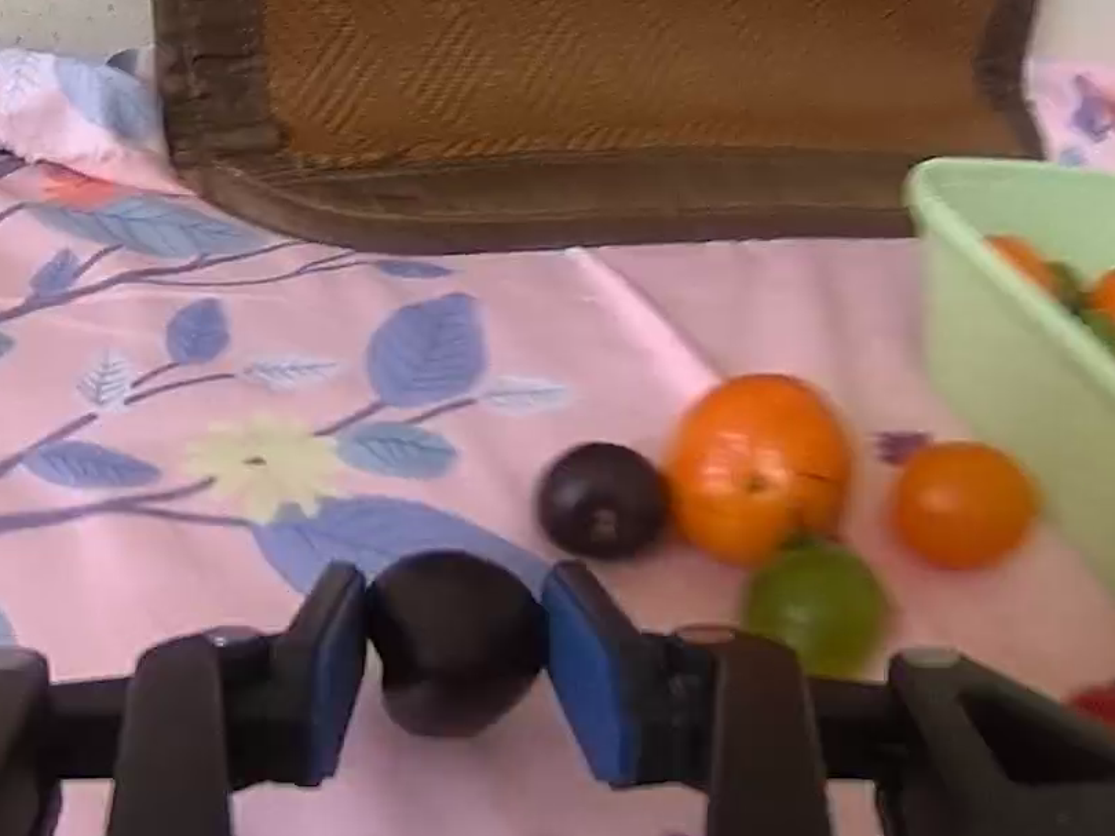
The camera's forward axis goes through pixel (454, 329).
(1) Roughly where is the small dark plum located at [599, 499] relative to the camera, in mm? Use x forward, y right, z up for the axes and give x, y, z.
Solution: (192, 25, -28)
